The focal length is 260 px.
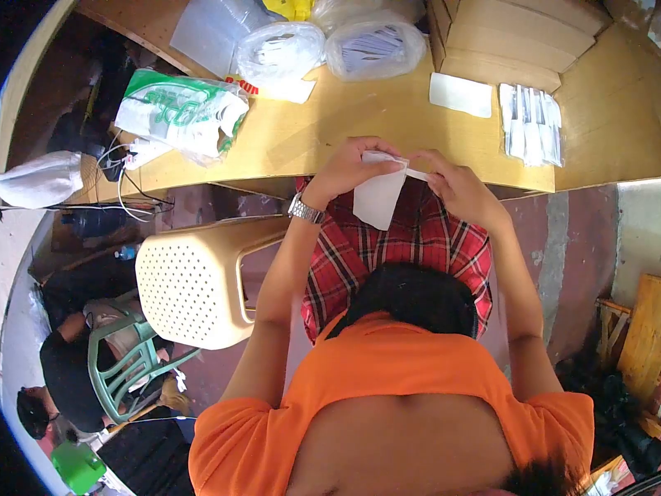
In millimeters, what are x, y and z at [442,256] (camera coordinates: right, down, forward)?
(203, 16, 432)

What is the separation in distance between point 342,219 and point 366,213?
0.448ft

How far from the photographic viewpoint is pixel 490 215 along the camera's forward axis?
0.264 metres

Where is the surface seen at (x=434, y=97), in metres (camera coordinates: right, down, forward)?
(0.188, -0.284, 0.387)

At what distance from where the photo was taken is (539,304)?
10.56 inches

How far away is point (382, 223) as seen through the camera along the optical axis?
39.8 cm

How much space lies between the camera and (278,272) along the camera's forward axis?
34.6 centimetres

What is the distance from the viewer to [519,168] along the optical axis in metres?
0.369

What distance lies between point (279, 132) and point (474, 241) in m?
0.440

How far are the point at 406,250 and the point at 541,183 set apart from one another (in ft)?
1.058

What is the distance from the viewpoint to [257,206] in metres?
1.065

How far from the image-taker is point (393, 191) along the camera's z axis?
35.4 cm

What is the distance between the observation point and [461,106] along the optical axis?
0.378 meters

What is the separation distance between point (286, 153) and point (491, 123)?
408 mm

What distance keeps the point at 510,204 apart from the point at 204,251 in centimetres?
112.4

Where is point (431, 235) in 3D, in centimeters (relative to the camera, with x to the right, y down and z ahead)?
(19.0, -2.3, 45.4)

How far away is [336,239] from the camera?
488 mm
